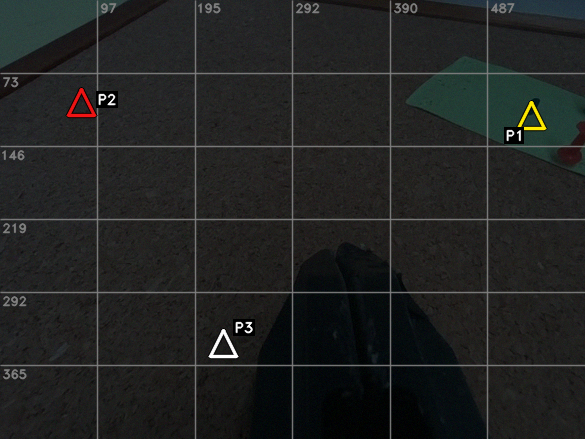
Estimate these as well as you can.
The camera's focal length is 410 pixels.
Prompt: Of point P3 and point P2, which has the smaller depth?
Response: Of point P3 and point P2, the lower depth value goes to point P3.

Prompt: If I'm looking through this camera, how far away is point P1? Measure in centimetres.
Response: From the lens, point P1 is about 15 cm away.

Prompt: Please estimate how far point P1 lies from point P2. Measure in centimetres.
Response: The segment joining point P1 and point P2 has a length of 18 cm.

